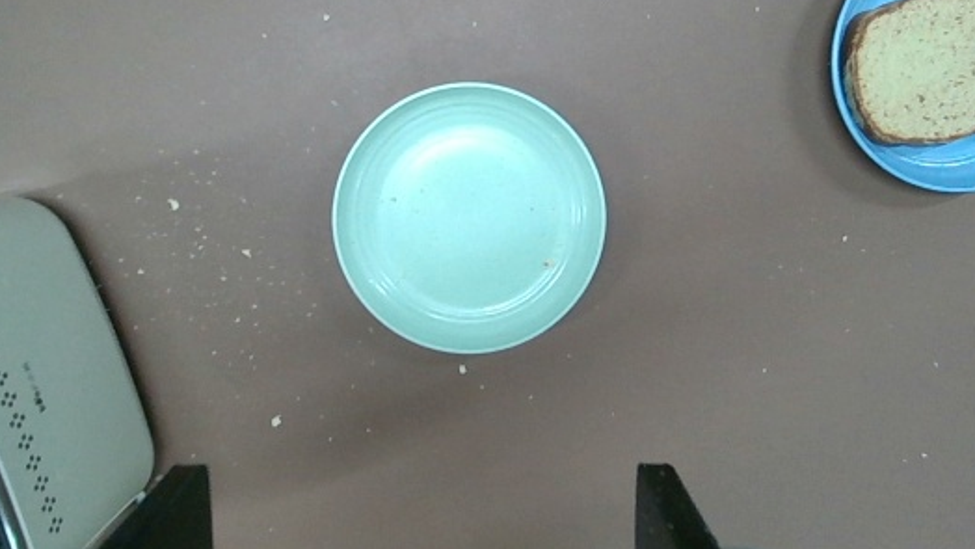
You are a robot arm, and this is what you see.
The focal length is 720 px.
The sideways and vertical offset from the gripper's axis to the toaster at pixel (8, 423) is 0.251 m left and 0.080 m down.
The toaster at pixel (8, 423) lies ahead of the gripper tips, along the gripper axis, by 0.231 m.
